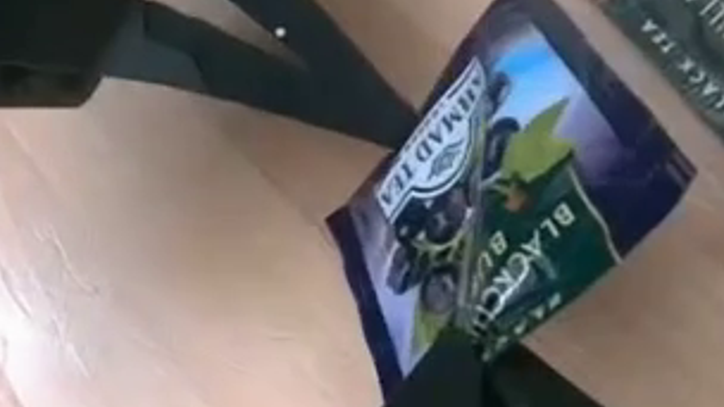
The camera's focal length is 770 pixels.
Prompt: Quick one: depth of the spot at pixel <491, 24> (cm)?
Response: That's 14.6 cm.

Prompt: Give the range difference of the spot at pixel <344, 34> relative to the spot at pixel <556, 179>. Use cm.
Response: 4.1 cm farther.

Prompt: Of the spot at pixel <463, 370> and the spot at pixel <463, 243>, which one is farther from the camera?
Response: That's the spot at pixel <463, 243>.

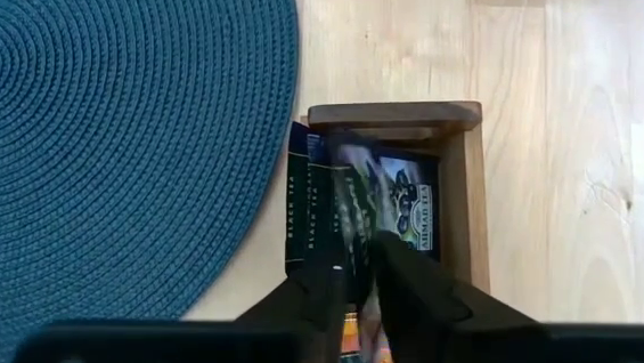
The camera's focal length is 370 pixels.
Prompt: Quick one: depth of the spot at pixel <204, 137> (cm)?
Response: That's 21.2 cm.

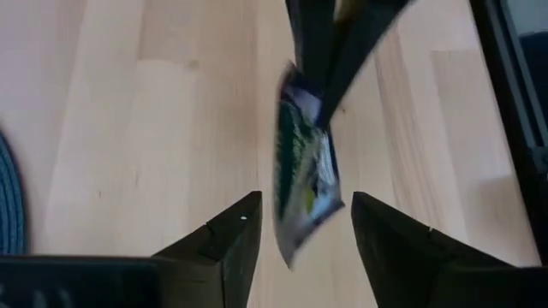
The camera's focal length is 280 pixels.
Prompt: Quick one: depth of the spot at pixel <397, 97> (cm)?
Response: That's 21.7 cm.

